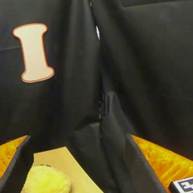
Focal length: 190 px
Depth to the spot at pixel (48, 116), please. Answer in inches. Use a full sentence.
The spot at pixel (48, 116) lies at roughly 35.4 inches from the camera.

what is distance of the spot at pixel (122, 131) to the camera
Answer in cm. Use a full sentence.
The estimated depth of the spot at pixel (122, 131) from the camera is 83.4 centimeters.

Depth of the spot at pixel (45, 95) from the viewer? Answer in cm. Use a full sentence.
The spot at pixel (45, 95) sits 85.7 centimeters from the camera.

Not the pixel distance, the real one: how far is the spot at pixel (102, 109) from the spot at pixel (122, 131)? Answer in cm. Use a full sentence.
Measured in 3D, the distance from the spot at pixel (102, 109) to the spot at pixel (122, 131) is 15.9 centimeters.

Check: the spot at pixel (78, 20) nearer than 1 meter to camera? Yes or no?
yes

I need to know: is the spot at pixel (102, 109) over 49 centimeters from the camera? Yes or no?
yes

